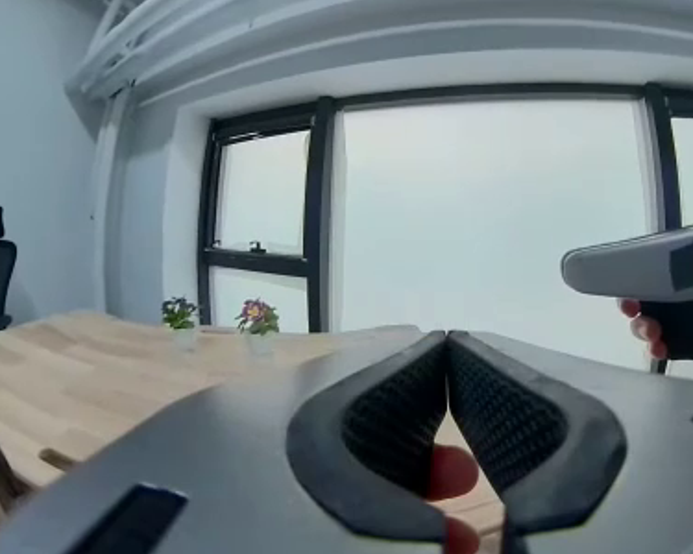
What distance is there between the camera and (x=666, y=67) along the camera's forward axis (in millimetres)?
404

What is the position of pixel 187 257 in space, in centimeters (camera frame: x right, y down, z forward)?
(-102.2, -8.3, 182.1)

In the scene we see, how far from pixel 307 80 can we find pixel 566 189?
1329 mm

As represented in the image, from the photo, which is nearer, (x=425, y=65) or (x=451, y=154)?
(x=425, y=65)

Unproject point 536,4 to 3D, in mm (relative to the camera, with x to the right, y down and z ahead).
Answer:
(665, -1033, 555)

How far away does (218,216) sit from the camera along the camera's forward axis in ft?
6.15

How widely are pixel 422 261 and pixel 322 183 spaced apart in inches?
24.77

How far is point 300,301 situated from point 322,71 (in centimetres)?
117.4

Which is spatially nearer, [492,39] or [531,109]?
[492,39]

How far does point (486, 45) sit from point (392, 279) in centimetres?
113.5

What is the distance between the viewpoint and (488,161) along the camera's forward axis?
3.475 feet

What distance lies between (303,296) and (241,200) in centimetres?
73.8

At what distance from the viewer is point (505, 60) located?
73.1 centimetres

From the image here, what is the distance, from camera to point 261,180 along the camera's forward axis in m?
1.66

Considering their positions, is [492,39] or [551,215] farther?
[551,215]

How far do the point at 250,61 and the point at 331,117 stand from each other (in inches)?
20.95

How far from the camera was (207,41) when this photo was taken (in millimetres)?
1122

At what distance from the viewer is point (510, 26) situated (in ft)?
2.09

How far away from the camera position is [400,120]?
48.24 inches

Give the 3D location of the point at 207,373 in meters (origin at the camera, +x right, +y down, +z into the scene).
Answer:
(-0.348, 0.247, 0.725)

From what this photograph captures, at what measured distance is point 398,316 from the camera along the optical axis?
1404 mm
